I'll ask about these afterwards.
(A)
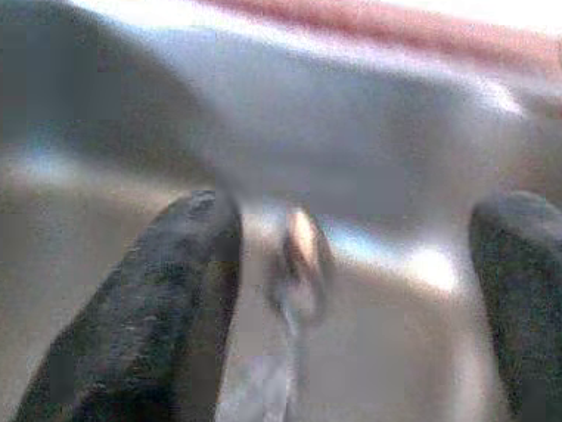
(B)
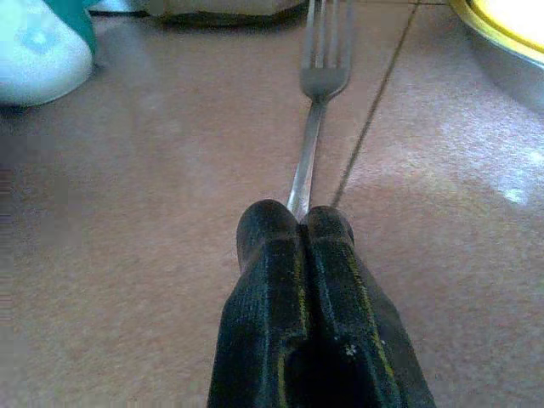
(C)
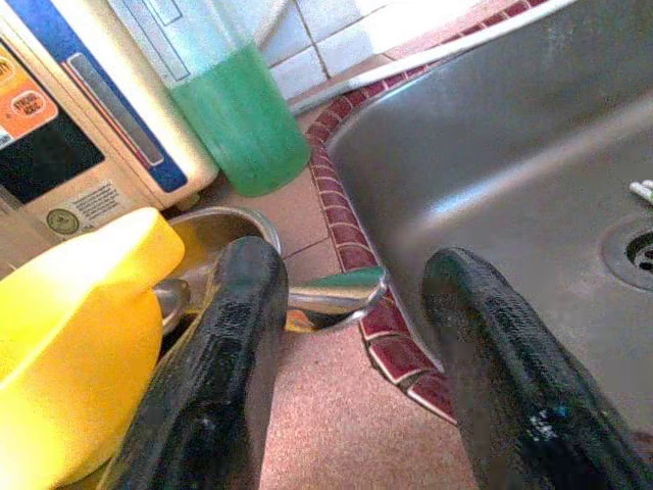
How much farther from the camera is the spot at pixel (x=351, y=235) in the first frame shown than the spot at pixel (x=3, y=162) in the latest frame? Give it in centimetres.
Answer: 12.5
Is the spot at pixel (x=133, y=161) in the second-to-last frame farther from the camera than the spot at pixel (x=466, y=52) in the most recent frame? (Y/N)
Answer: N
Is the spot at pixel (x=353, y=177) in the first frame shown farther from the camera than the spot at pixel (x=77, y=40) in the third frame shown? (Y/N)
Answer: Y
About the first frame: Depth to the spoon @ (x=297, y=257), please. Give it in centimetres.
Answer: 38.0
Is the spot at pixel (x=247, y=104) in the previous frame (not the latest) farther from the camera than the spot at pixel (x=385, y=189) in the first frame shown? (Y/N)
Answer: N
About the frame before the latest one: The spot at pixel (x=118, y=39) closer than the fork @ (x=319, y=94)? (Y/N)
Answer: N
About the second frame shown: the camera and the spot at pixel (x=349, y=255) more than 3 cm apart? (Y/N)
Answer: Y
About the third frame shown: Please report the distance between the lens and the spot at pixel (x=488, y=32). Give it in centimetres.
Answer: 33.6
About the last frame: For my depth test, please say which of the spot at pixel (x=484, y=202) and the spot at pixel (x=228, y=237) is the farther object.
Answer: spot at pixel (x=484, y=202)
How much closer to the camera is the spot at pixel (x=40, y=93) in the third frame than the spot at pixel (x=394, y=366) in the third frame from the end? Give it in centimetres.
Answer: 11.1
